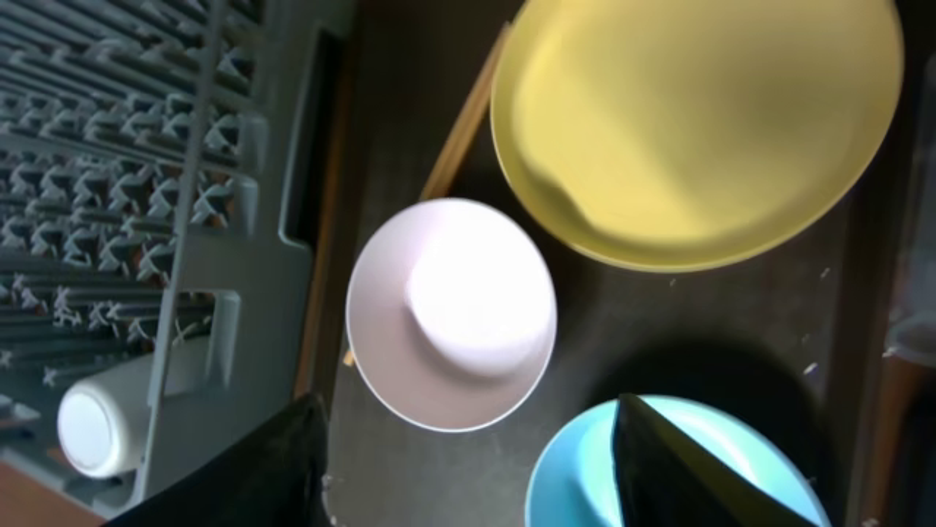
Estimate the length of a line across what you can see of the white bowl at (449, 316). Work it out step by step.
Real size ≈ 12.0 cm
Edges: (451, 198), (451, 432)
Apparent size = 432 − 198 = 234 px
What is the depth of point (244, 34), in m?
0.274
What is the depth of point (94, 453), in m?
0.261
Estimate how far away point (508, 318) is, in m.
0.278
